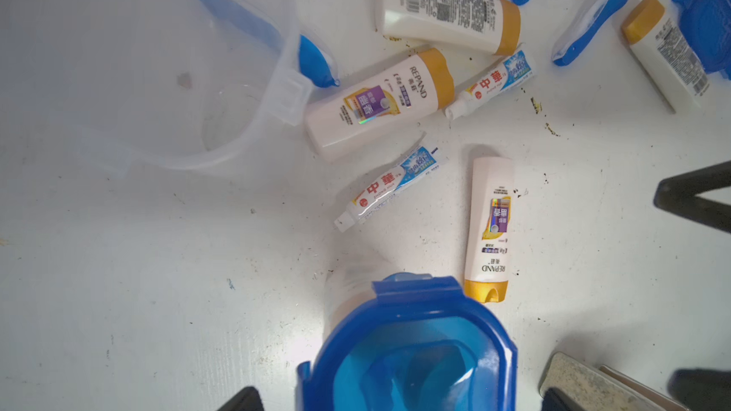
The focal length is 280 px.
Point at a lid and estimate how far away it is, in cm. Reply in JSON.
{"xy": [386, 357], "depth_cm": 10.7}
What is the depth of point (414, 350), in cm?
11.0
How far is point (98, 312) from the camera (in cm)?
20.1
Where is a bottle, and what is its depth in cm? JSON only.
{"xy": [474, 20], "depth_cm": 23.1}
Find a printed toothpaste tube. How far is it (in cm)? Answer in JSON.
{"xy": [420, 162], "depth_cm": 24.1}
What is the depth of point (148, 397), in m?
0.212
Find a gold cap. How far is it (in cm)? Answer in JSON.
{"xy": [485, 291], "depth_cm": 25.9}
